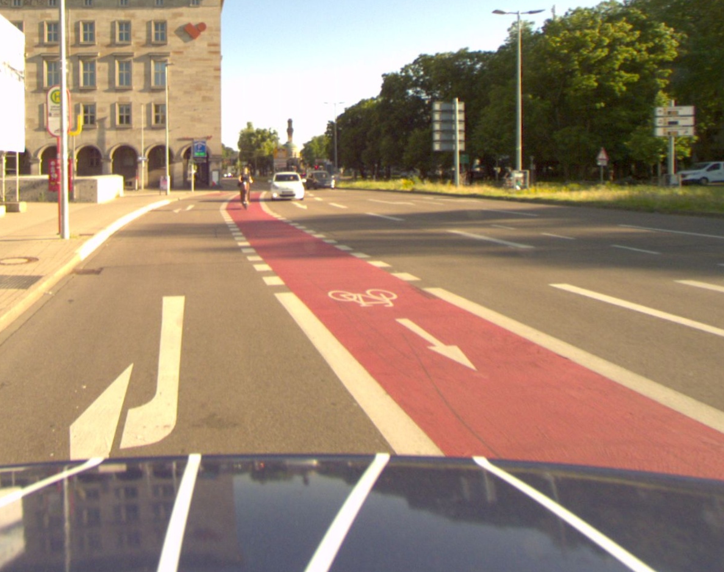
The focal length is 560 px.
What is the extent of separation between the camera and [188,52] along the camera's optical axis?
49.7 meters

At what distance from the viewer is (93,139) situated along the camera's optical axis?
159 feet

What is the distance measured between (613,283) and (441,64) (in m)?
73.2

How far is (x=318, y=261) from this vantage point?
10.2 m

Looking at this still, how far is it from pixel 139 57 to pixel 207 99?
26.3 ft

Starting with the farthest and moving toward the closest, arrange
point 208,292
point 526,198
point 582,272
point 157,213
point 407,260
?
point 526,198
point 157,213
point 407,260
point 582,272
point 208,292

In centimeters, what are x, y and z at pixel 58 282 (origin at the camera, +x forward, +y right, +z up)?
(758, -449, -7)

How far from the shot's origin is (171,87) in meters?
49.9

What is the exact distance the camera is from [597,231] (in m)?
15.0

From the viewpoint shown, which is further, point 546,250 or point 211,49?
point 211,49

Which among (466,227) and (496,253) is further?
(466,227)

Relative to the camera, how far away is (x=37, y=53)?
148 feet

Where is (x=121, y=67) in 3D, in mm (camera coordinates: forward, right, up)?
(53144, -25489, 23068)

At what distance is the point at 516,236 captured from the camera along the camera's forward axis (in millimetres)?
13872

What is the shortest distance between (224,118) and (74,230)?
42129mm

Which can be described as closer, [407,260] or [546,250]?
[407,260]

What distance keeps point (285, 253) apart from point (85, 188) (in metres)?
18.4

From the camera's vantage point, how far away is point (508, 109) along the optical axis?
58.5m

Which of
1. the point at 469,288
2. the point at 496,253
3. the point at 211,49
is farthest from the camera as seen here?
the point at 211,49

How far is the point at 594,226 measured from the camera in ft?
52.2

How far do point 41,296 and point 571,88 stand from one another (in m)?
56.0

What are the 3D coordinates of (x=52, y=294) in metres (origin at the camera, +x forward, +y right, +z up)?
(7.16, -4.33, -0.24)

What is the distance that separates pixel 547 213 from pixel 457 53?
2434 inches
